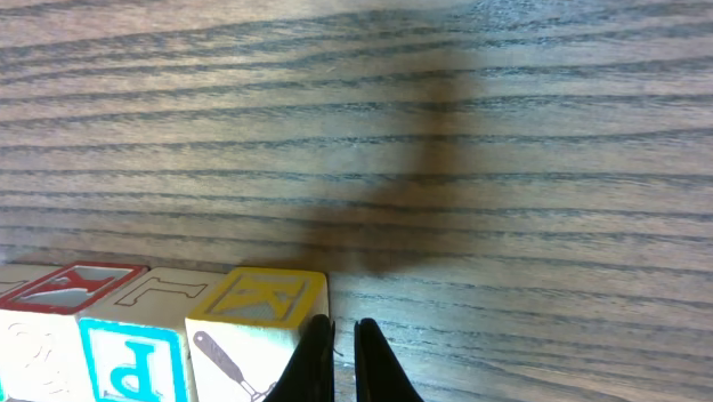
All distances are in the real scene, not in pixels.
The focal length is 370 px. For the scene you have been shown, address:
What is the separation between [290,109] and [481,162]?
5.4 centimetres

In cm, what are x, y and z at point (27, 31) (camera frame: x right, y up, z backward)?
(-9.7, 5.0, -10.9)

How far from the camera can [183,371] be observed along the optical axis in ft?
0.313

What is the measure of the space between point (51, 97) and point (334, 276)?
0.341 ft

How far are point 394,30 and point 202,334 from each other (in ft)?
0.296

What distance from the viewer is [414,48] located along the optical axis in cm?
9.3

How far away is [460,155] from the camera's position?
9.9 centimetres

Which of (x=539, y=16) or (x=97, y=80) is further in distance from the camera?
(x=97, y=80)

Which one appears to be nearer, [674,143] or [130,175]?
[674,143]

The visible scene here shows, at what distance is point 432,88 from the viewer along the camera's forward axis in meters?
0.095

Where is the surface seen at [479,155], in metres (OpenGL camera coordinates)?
(0.033, 0.012, -0.098)

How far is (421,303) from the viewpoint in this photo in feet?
0.370

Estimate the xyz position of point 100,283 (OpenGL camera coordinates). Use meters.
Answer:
(-0.079, -0.026, -0.114)

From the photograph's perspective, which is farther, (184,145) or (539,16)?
(184,145)

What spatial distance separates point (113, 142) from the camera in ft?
0.375

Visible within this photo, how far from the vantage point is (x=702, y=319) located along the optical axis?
0.331 feet

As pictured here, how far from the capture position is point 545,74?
90 millimetres

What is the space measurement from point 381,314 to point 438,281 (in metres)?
0.021

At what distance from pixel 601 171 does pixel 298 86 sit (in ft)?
0.271

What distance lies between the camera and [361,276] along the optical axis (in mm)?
114
